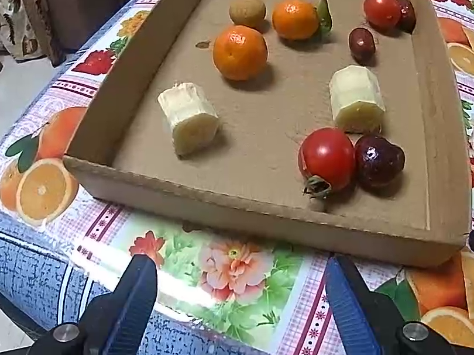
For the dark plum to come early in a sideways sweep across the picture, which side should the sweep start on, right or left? right
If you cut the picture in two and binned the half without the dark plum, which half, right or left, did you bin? left
